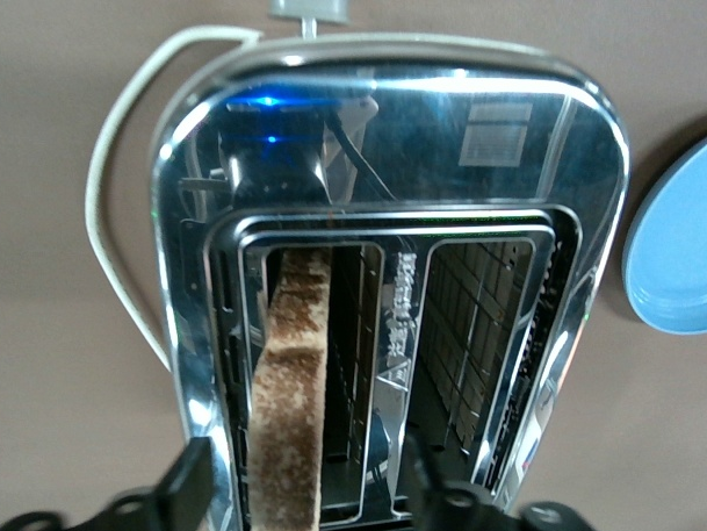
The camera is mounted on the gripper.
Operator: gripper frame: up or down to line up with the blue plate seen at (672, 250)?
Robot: It's up in the gripper's frame.
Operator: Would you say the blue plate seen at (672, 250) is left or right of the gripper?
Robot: Right, as far as I can tell.
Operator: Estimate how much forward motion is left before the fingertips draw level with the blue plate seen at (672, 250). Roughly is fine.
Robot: 22 cm in the pointing direction.
